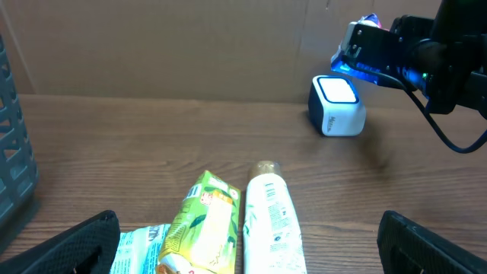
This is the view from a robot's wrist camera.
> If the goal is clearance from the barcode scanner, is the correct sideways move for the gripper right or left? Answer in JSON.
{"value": "left"}
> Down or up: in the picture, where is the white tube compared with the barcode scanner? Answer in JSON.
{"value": "down"}
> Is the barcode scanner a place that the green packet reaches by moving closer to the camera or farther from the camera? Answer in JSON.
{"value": "farther"}
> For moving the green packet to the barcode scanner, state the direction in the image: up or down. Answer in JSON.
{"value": "up"}
